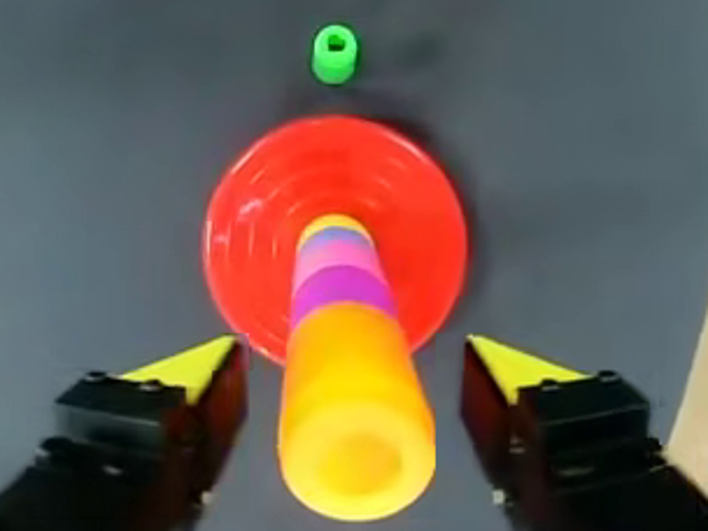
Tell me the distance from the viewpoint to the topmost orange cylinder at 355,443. 9.1 centimetres
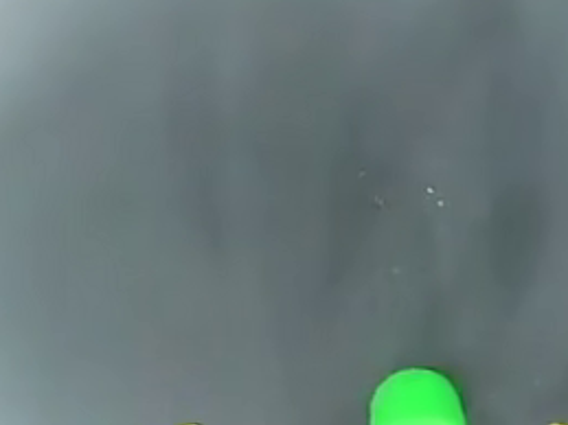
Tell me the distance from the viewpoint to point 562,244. 12.6 centimetres
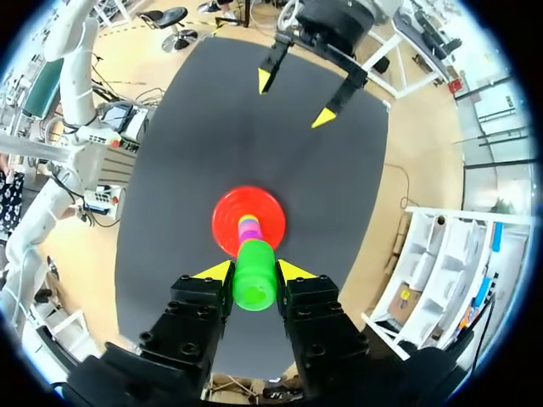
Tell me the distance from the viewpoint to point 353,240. 45.7 centimetres
